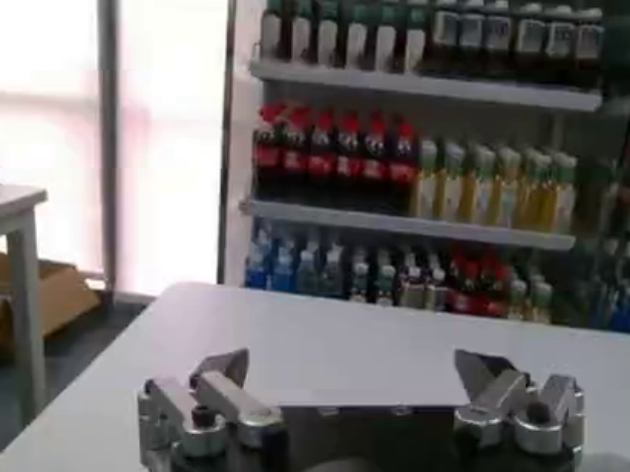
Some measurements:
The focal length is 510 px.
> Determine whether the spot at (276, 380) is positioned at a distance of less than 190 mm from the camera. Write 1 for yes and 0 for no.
0
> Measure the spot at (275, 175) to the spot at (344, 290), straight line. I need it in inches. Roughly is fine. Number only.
15
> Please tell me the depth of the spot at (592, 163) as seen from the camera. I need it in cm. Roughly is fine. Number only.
126
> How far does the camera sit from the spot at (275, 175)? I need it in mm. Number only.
1369
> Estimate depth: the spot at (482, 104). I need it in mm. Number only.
1575
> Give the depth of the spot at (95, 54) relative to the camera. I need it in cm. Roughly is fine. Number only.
194
